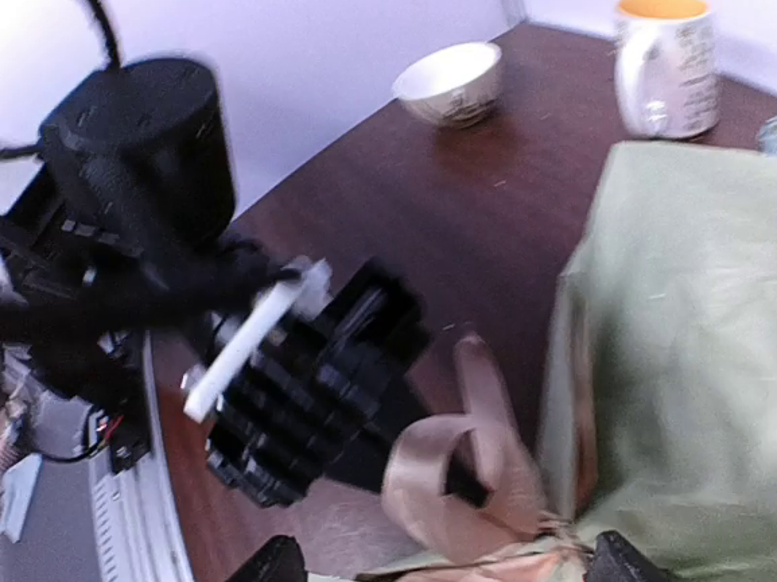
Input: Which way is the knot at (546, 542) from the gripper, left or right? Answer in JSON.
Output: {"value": "right"}
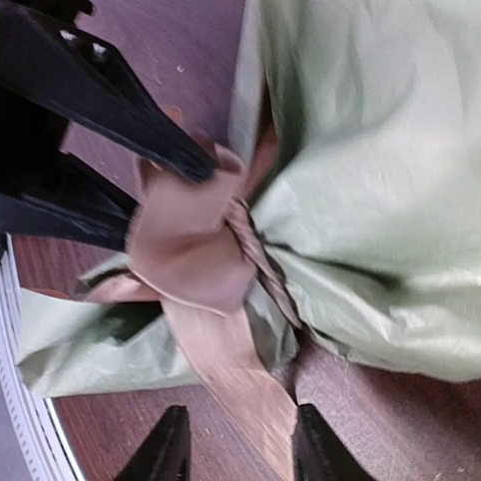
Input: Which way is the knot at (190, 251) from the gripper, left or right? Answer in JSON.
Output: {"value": "left"}
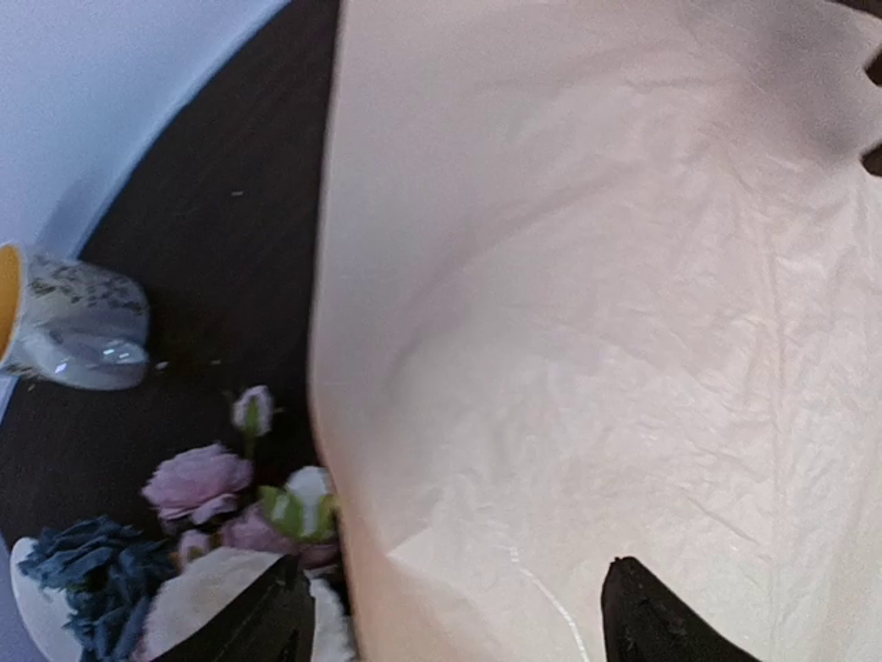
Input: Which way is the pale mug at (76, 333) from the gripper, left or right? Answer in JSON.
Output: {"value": "left"}
